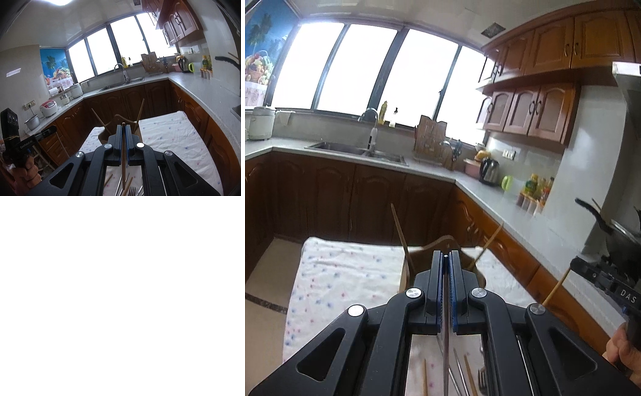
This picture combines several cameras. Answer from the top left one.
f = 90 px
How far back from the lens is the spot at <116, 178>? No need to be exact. About 240 millimeters
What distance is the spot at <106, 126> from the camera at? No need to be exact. About 345 millimeters
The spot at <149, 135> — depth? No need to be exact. About 400 millimeters
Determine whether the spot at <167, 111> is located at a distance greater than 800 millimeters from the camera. Yep
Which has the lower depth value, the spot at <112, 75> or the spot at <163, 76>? The spot at <163, 76>
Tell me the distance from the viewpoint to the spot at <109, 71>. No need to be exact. About 1719 millimeters
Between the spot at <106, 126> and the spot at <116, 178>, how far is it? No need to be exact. About 204 millimeters
